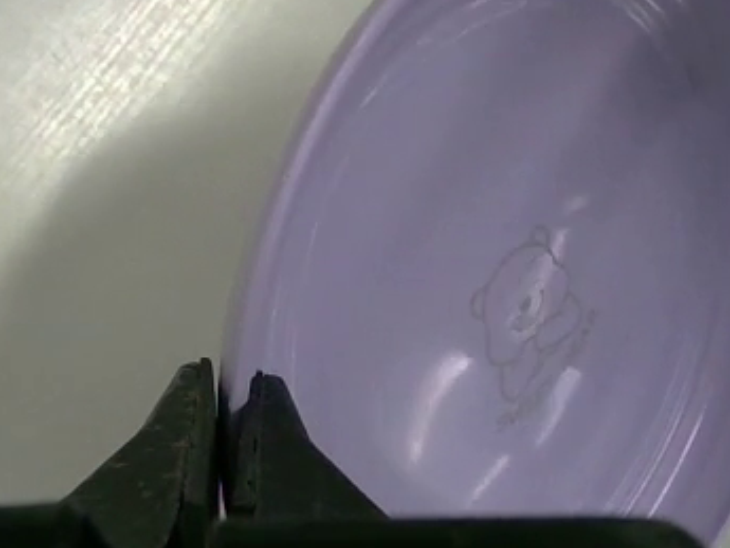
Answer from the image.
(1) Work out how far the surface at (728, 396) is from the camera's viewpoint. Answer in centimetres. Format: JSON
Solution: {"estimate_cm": 24.3}
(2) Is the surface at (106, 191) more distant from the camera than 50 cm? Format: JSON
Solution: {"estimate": false}
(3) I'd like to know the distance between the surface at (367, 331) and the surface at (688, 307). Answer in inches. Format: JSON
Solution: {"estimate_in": 4.3}
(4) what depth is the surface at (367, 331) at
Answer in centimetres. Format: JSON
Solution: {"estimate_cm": 17.5}
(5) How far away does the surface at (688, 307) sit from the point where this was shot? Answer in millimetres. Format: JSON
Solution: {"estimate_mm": 238}
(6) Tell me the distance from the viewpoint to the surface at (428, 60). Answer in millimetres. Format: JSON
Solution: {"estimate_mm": 168}
